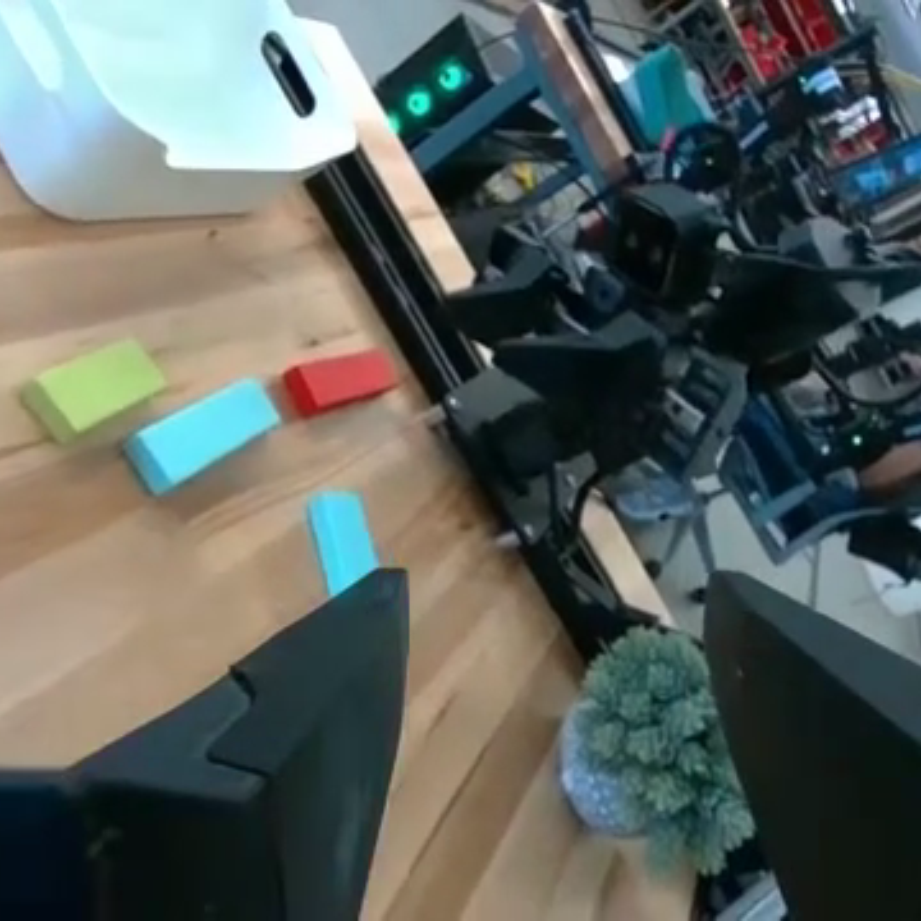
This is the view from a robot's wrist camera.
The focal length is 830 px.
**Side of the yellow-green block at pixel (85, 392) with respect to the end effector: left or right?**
left

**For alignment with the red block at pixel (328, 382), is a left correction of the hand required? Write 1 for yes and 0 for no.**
1

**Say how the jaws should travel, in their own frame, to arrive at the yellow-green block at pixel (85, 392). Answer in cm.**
19.1 left; 3.7 down; 25.4 forward

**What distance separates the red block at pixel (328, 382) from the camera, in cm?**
49.9

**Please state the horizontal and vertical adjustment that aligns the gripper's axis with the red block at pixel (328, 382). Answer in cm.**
11.2 left; 6.7 down

